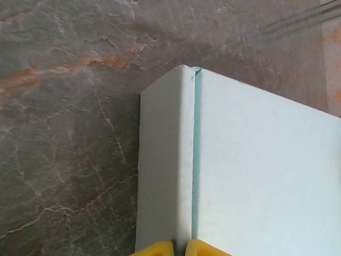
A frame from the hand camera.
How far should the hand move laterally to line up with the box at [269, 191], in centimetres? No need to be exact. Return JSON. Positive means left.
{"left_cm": -4}
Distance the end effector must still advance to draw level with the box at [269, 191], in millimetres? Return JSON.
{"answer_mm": 35}
